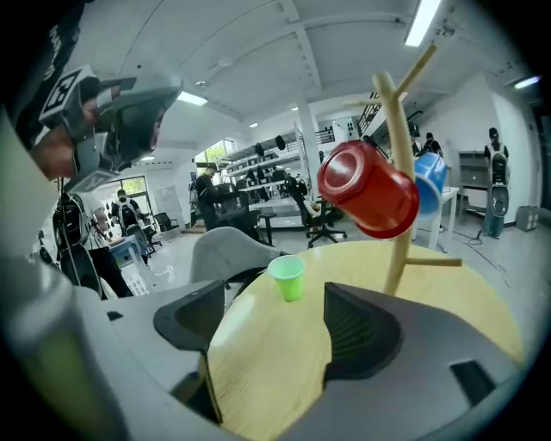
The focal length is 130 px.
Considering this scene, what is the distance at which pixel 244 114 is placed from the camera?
2.688 metres

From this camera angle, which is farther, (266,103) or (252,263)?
(266,103)

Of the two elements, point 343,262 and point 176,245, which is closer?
point 343,262

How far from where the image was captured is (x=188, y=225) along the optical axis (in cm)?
483.2

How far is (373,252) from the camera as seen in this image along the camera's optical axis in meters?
0.312

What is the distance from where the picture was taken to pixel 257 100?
7.373 feet

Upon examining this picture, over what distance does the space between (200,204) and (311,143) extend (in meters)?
2.335

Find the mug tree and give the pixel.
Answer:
[402, 155]

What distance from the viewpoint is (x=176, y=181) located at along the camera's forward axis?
4.732m

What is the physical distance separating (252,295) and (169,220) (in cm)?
499.5

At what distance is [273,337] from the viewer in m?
0.173

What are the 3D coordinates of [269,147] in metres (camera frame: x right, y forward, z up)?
(-0.101, 2.659, 1.568)

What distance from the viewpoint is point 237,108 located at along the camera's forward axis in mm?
2431

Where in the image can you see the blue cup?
[428, 183]

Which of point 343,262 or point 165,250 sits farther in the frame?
point 165,250

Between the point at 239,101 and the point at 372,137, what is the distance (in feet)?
19.304

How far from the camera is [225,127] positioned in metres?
2.991

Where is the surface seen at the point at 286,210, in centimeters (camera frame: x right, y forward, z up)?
(31.4, 323.0, 21.2)

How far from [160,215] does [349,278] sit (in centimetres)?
529.9
